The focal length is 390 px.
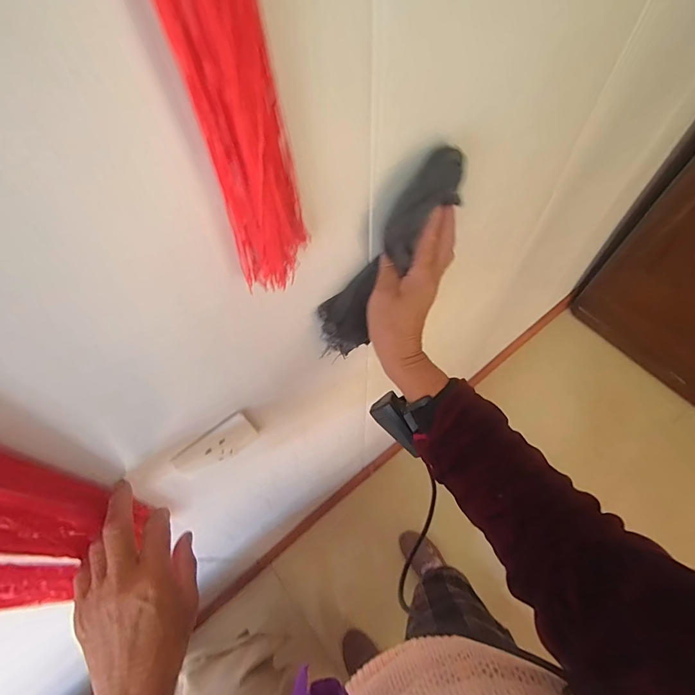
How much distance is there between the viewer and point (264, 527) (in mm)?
883

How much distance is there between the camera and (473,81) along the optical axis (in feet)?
2.04

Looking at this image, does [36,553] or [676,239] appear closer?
[36,553]

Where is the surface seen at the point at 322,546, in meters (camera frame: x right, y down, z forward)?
(-0.132, 1.038, 2.042)

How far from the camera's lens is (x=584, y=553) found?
0.27 m

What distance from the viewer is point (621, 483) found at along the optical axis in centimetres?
144.6

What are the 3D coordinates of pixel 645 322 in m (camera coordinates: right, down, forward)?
(1.005, -0.083, 1.318)

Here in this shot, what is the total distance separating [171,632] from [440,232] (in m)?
0.40

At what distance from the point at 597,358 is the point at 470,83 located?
1.28 metres

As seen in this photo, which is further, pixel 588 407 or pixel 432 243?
pixel 588 407

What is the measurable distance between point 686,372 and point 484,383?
65.5 cm

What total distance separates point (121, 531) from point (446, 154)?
39.7cm

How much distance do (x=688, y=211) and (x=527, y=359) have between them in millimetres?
746

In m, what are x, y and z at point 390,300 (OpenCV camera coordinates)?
(0.038, -0.042, 0.350)

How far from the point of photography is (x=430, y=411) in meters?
0.35

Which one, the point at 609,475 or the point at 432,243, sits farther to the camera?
the point at 609,475

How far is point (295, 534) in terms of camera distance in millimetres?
1161

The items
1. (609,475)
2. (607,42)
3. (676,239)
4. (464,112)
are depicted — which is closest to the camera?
(607,42)

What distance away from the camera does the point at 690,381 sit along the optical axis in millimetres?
1329

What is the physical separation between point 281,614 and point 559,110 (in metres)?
1.38

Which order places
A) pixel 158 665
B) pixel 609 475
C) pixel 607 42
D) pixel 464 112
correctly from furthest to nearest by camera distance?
pixel 609 475 > pixel 464 112 > pixel 607 42 > pixel 158 665

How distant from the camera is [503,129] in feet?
2.08

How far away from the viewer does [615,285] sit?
51.93 inches
